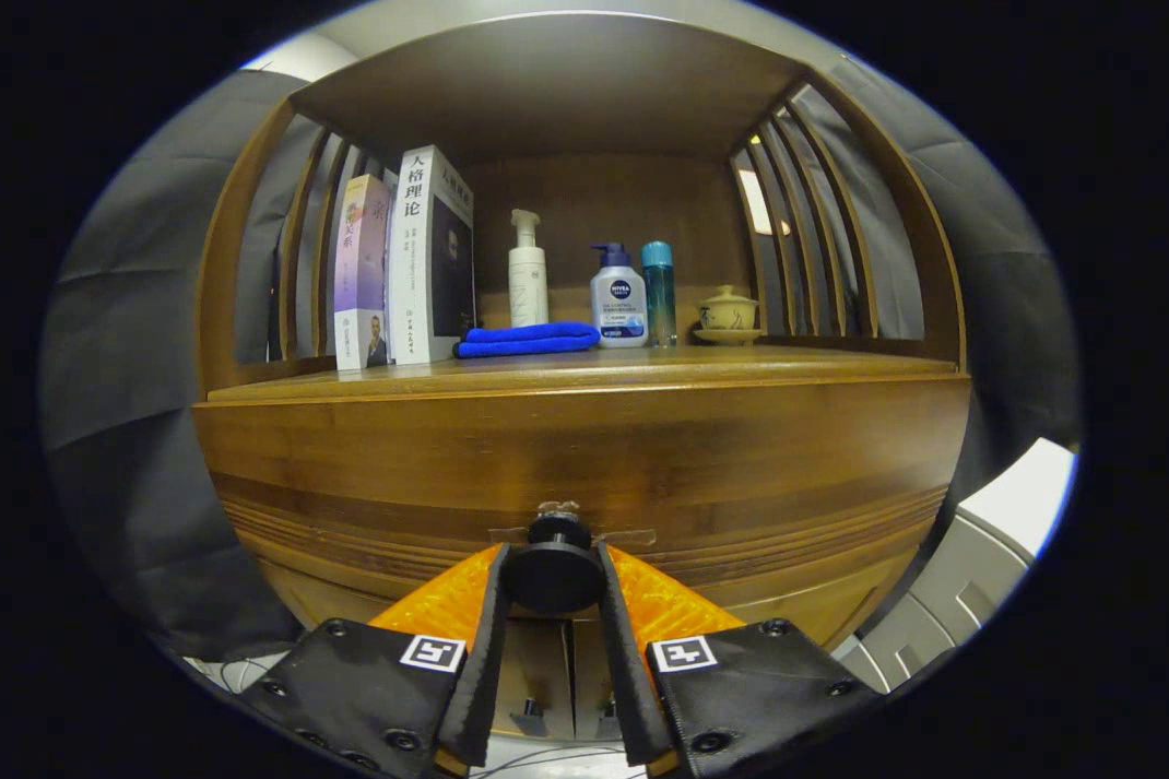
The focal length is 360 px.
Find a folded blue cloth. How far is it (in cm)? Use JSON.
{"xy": [527, 338], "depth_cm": 33.7}
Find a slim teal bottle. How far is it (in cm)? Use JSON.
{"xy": [659, 290], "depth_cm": 38.5}
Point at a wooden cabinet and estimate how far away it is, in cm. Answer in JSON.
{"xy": [292, 459], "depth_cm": 15.8}
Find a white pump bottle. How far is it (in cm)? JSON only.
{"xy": [527, 273], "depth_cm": 38.0}
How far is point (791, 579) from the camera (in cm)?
14.4
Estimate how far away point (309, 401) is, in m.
0.153
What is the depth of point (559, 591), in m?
0.114
